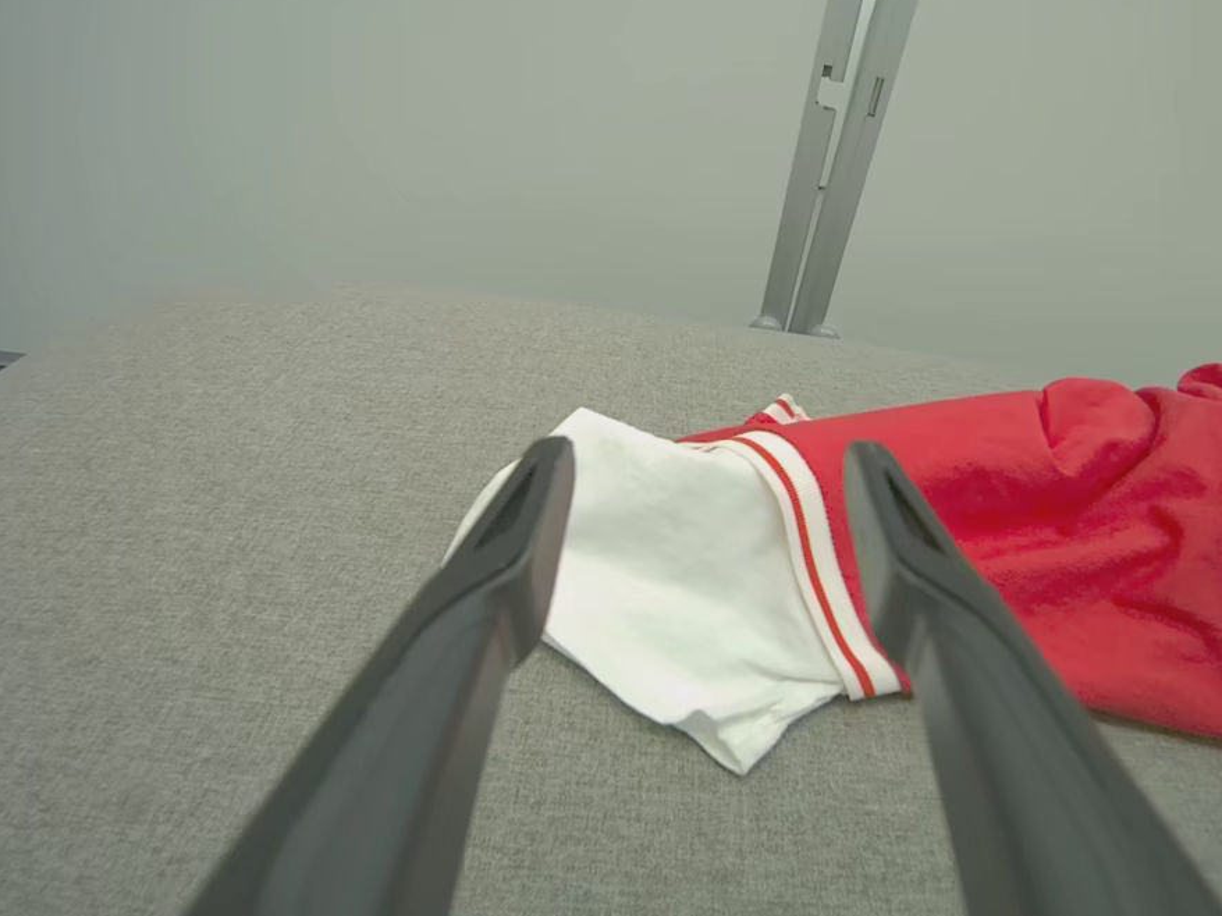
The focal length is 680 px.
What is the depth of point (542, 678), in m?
0.21
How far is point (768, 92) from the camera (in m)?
0.66
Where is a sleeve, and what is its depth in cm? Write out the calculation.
Location: (675, 585)
Edges: (623, 423), (762, 756)
Size in pixels = sqrt((762 - 623)^2 + (756 - 423)^2) = 361 px
Physical size ≈ 11.5 cm
Distance = focal length * physical size / size in pixels = 680 * 11.5 / 361 = 21.7 cm
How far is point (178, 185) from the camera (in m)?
0.70
